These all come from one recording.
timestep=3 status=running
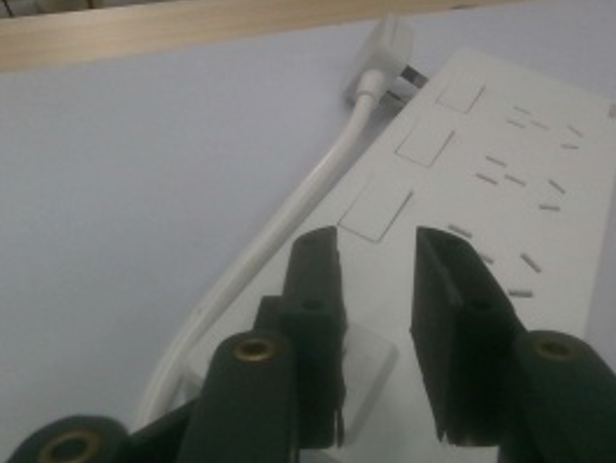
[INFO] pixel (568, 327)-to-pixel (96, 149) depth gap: 6.3 centimetres
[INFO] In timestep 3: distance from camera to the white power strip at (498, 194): 17.2 centimetres
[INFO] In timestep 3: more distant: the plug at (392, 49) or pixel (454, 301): the plug at (392, 49)
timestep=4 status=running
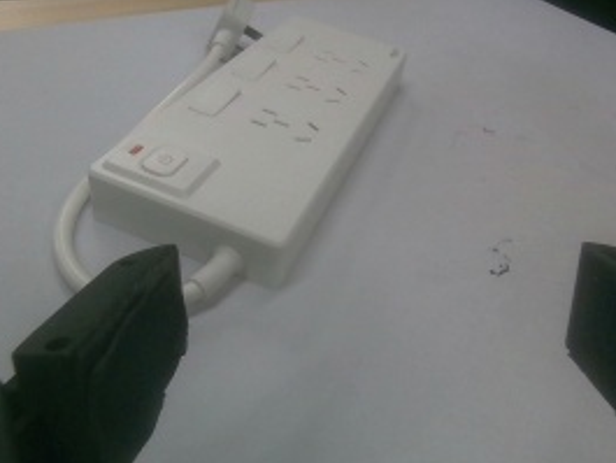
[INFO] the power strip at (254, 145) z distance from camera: 22.9 centimetres
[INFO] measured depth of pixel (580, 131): 34.7 centimetres
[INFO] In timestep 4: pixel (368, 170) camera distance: 27.1 centimetres
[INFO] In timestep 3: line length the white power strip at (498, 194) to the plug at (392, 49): 8.6 centimetres
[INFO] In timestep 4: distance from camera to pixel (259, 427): 15.7 centimetres
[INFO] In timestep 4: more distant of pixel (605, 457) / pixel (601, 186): pixel (601, 186)
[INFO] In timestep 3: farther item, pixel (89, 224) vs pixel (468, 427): pixel (89, 224)
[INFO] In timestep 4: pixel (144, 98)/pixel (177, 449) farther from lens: pixel (144, 98)
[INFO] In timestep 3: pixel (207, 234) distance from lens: 17.5 centimetres
